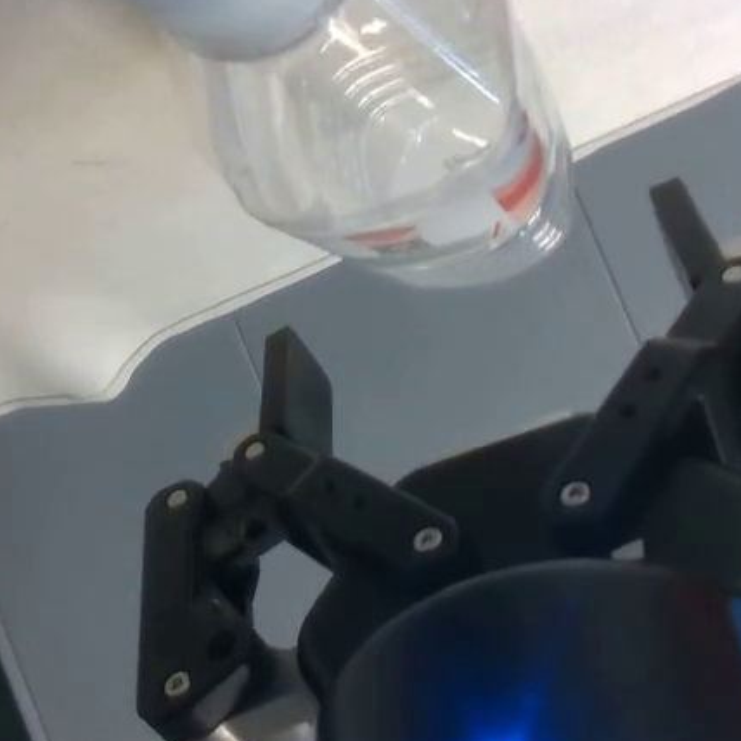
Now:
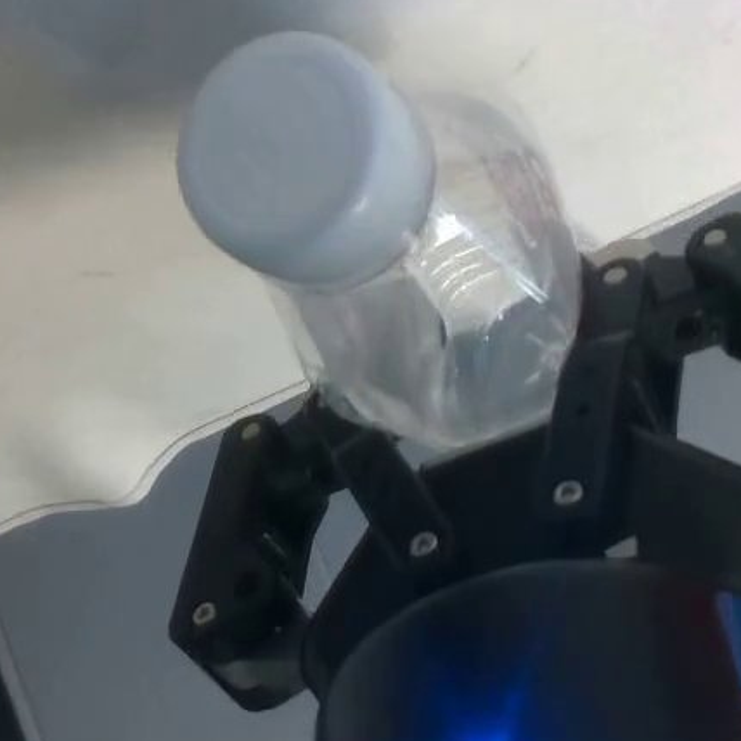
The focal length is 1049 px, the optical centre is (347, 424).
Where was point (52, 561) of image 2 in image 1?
[12, 448]
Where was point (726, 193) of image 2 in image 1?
[723, 86]
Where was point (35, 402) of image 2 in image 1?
[14, 298]
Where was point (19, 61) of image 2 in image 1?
out of view
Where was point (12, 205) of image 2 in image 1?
[7, 93]
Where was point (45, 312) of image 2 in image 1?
[32, 206]
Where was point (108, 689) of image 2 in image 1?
[72, 575]
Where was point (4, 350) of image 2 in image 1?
out of view
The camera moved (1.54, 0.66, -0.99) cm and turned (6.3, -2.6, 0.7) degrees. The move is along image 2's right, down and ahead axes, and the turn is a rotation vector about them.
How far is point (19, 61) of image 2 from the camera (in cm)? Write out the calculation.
Match in image 1: out of view, so can't triangulate
Estimated depth ≈ 20.0 cm
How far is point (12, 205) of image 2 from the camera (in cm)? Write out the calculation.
Match in image 1: (7, 93)
Lens distortion: small
Without the rotation = (7, 93) rotated by (-6.3, 2.6, -0.7) degrees = (64, 223)
Shift in x = 64 - 12 = 52 px
Pixels from centre = 64 - 347 = -283 px
Depth = (focal length · move right - pixels from centre · move ahead) / shift = (1049 · 1.54 - (-283) · (-0.99)) / 52 = (1615.46 - 280.17) / 52 = 1335.29 / 52 = 25.7 cm
